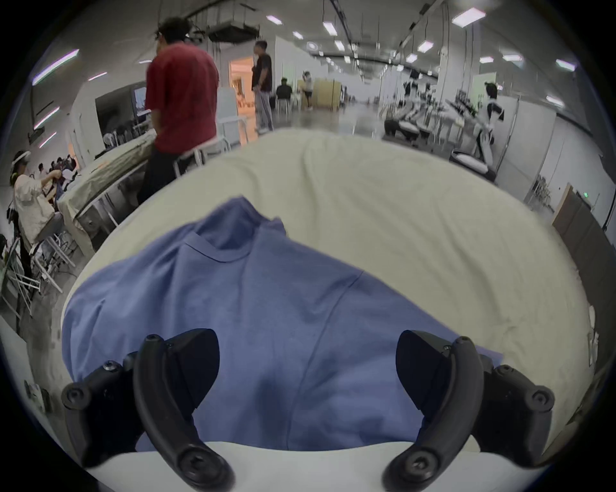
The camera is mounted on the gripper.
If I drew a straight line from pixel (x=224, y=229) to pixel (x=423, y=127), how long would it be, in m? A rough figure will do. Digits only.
5.22
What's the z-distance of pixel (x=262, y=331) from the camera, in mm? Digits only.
147
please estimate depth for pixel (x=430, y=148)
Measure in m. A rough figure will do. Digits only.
2.81
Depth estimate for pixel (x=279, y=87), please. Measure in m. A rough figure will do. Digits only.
4.18
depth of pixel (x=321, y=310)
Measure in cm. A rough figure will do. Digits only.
16
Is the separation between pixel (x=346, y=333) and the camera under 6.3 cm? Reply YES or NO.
NO
